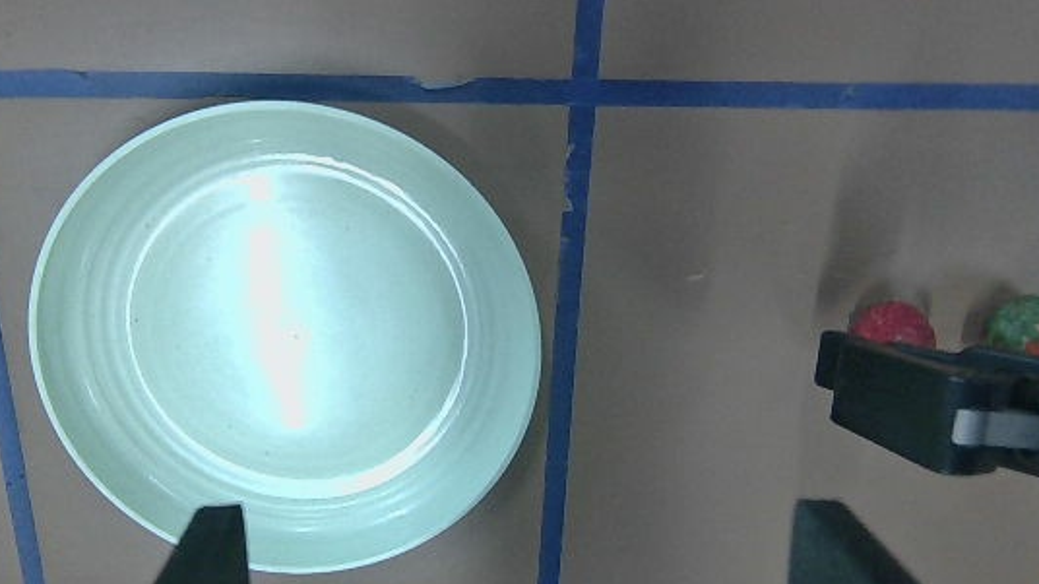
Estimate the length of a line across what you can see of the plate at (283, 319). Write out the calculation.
Physical size ~ 19.5 cm
Opposite edges: (42, 255), (530, 414)
Size in pixels = sqrt((530 - 42)**2 + (414 - 255)**2) = 513 px
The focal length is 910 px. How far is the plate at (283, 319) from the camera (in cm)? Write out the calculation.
Depth = focal length * physical size / size in pixels = 910 * 19.5 / 513 = 34.6 cm
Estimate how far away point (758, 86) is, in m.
0.339
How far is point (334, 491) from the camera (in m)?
0.390
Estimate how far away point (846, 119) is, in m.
0.344
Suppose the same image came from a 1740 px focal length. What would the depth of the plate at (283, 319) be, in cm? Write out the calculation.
Depth = focal length * physical size / size in pixels = 1740 * 19.5 / 513 = 66.1 cm
